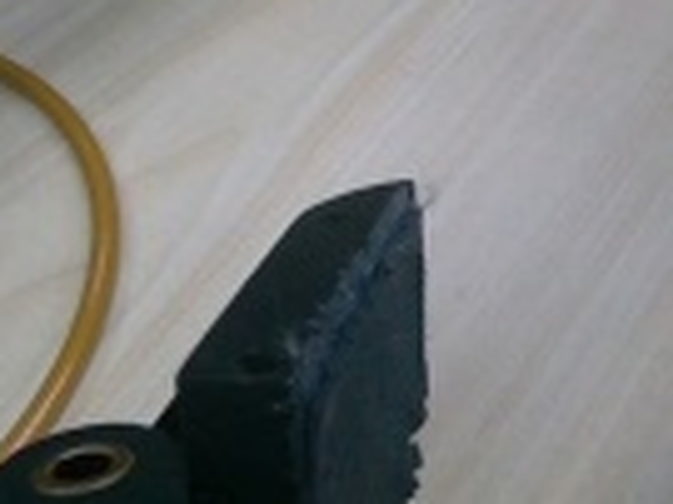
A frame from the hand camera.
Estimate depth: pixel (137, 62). 27.3 cm
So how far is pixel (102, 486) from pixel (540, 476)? 13.4 cm
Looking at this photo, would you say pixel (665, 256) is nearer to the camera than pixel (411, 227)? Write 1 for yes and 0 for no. 0
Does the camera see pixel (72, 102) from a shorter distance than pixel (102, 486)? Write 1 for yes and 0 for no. 0
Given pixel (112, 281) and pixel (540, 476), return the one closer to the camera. pixel (540, 476)
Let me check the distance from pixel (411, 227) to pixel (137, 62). 18.7 cm
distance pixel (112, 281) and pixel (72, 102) 5.5 cm
